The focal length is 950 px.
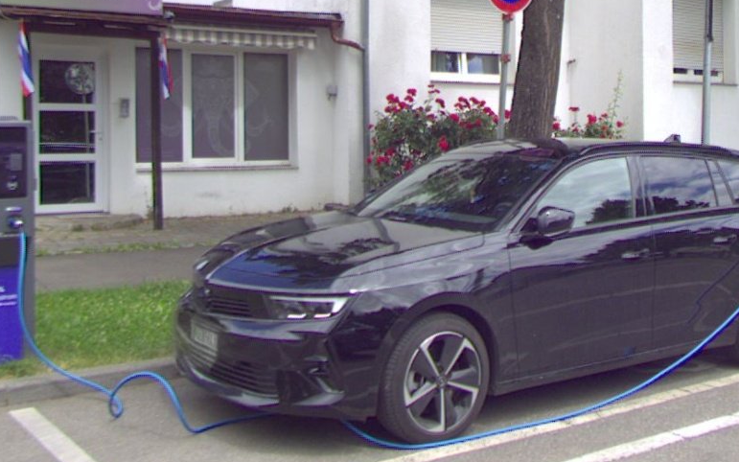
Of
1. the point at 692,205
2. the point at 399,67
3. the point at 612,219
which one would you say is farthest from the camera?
the point at 399,67

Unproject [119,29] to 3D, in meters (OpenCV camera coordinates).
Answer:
(-3.00, -2.34, 11.38)

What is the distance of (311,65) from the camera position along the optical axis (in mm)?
14076

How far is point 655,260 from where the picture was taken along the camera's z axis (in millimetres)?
5423

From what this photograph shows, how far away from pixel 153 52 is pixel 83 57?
4.52ft

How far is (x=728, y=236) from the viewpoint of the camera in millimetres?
5900

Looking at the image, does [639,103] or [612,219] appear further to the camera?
[639,103]

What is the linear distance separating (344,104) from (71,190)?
4038 mm

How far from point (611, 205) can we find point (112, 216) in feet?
25.1

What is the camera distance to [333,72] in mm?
14285

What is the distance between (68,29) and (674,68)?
9.45 m

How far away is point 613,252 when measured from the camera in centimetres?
538

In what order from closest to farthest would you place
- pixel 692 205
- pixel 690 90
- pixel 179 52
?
pixel 692 205, pixel 179 52, pixel 690 90

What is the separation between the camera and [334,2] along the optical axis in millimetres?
14150

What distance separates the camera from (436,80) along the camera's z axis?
14.8 m

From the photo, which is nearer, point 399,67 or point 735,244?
point 735,244

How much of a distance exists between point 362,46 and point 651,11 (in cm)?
479

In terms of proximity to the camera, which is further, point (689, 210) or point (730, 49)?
point (730, 49)

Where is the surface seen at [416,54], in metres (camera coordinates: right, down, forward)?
(0.74, -2.64, 14.50)

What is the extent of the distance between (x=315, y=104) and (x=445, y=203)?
25.9 ft

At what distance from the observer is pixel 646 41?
14.8m

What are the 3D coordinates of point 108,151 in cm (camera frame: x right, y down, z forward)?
(-343, -102, 1271)

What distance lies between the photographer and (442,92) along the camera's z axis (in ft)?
48.7
